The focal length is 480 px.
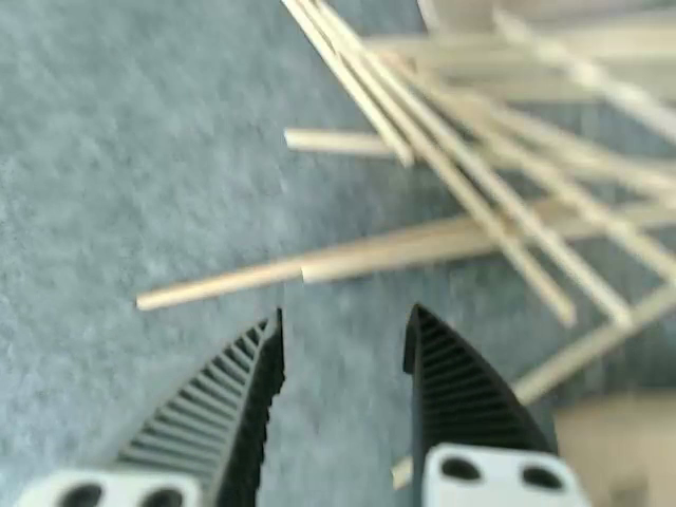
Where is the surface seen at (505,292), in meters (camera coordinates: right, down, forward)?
(0.068, 0.014, 0.194)

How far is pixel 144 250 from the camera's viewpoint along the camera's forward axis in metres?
0.211

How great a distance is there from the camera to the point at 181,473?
0.077 metres

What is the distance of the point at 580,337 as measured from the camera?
18.9cm

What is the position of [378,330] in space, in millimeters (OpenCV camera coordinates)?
(17, 31, 197)

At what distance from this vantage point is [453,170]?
197 millimetres

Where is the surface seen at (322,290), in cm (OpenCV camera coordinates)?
(-0.6, 1.5, 20.0)

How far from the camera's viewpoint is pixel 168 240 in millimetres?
210

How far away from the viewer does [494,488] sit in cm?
7.0

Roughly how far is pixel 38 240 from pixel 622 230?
0.821ft

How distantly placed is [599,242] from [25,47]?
27.0 cm

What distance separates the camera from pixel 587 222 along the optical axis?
0.191 meters

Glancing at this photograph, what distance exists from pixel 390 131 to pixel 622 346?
12.6cm

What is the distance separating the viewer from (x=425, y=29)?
20.6cm

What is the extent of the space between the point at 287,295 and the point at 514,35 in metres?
0.143

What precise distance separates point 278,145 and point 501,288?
0.113 meters

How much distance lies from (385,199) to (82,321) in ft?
0.470

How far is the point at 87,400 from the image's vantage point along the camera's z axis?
0.686ft
